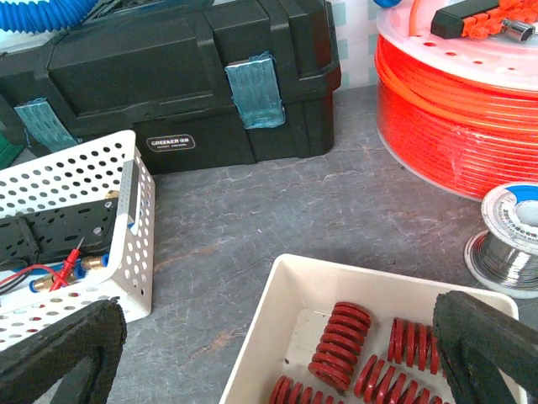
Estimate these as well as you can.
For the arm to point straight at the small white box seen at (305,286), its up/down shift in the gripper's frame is 96 mm down.
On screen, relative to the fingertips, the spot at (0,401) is lower.
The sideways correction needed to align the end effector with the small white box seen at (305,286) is 26 mm to the right.
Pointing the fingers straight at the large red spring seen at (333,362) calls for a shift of 41 mm to the right and 118 mm down.
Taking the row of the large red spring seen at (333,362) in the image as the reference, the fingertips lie above it.
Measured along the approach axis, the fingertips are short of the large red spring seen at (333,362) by 73 mm.
